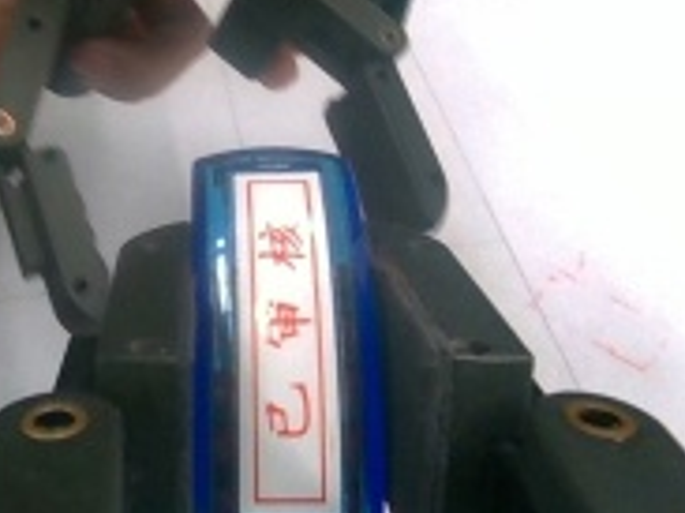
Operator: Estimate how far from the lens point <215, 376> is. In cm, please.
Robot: 8.5
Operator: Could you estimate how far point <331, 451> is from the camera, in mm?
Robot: 85
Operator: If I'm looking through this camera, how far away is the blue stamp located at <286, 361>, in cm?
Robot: 8.6
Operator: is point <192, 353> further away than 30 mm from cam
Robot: Yes.
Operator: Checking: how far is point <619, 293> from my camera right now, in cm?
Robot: 31.5
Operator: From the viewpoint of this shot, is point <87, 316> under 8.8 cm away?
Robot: No.
